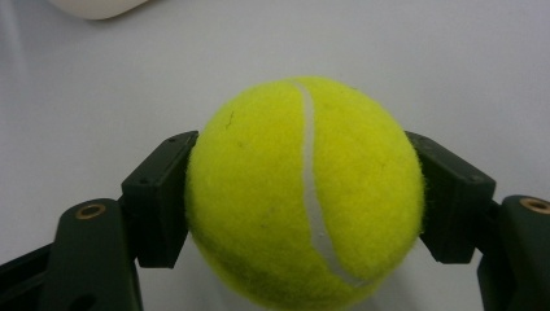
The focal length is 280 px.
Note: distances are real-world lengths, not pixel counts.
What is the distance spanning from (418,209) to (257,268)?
0.043 meters

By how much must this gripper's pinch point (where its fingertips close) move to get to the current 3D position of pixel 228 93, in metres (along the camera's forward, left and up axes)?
(0.040, 0.033, 0.042)

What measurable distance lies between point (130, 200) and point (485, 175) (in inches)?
3.54

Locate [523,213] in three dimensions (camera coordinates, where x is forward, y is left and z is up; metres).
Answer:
(0.064, -0.057, -0.013)

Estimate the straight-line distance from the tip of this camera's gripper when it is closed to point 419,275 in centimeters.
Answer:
6.5

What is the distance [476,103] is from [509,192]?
4.5 centimetres

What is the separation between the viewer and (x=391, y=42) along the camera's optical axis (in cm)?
15.5

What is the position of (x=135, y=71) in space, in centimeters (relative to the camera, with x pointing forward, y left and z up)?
(16.3, 8.1, 4.9)

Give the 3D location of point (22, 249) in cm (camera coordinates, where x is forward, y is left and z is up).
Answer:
(13.3, 12.0, -4.5)

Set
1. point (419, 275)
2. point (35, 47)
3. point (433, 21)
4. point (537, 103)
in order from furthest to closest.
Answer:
1. point (35, 47)
2. point (433, 21)
3. point (537, 103)
4. point (419, 275)

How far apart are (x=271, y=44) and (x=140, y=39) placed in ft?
0.267

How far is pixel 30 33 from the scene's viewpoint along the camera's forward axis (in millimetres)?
182

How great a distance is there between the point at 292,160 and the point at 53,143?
0.153 meters

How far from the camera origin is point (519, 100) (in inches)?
5.37

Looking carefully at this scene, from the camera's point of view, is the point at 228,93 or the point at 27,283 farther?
the point at 228,93

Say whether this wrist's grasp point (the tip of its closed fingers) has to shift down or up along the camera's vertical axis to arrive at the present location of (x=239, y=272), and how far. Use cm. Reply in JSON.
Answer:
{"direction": "down", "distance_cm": 2.0}

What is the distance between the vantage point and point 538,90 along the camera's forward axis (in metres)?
0.137

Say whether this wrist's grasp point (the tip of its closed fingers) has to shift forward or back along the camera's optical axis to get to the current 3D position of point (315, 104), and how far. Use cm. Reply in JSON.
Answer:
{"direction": "back", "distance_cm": 4.4}

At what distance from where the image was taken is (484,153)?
12.9 centimetres

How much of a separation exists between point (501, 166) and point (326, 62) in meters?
0.097

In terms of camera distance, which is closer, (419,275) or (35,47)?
(419,275)

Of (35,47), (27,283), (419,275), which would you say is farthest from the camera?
(35,47)

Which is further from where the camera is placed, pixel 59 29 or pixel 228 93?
pixel 59 29

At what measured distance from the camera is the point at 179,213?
82 millimetres

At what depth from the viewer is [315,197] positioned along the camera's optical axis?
0.203 feet

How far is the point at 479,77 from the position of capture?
0.468 ft

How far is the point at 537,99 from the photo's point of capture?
136 millimetres
